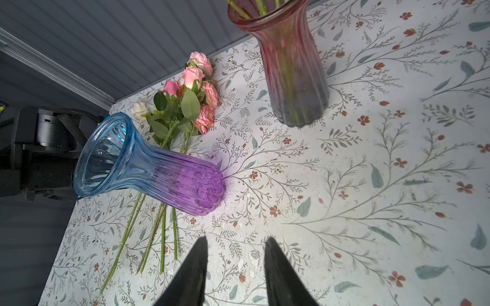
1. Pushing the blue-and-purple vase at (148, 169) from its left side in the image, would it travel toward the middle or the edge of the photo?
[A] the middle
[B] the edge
A
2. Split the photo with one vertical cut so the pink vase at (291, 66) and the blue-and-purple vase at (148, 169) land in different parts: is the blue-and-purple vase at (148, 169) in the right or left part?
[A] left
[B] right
A
